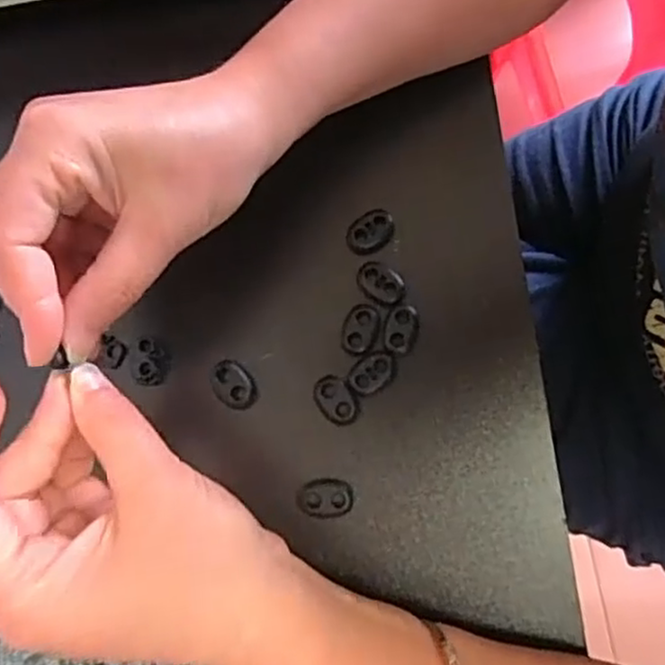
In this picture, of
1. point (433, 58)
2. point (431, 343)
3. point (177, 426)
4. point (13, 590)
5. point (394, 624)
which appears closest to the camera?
point (13, 590)

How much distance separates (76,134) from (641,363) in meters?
0.355

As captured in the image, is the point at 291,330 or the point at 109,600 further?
the point at 291,330

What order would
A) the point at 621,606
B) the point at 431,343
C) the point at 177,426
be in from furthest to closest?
1. the point at 621,606
2. the point at 431,343
3. the point at 177,426

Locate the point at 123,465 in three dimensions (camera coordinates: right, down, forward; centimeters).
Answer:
(-6.6, 4.2, 23.2)

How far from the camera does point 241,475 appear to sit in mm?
391

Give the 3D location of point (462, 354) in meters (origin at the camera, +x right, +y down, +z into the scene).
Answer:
(0.081, 0.013, 0.431)

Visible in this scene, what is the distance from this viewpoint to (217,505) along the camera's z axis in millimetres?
238

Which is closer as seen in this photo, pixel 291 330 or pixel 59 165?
pixel 59 165

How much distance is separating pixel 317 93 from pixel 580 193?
0.940 feet

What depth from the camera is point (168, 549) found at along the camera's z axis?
225 mm

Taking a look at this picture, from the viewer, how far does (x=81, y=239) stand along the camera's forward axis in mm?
275

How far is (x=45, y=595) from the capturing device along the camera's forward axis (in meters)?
0.221

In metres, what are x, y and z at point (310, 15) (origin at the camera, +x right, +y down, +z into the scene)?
(-0.009, -0.124, 0.267)

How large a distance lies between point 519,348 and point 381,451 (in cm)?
10.7

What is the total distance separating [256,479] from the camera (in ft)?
1.285

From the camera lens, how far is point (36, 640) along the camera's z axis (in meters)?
0.224

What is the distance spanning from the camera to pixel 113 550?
22.4cm

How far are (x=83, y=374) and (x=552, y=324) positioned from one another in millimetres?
299

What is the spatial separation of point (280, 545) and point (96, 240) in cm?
13.5

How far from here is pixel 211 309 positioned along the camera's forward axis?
15.68 inches

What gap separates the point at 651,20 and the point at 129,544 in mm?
708
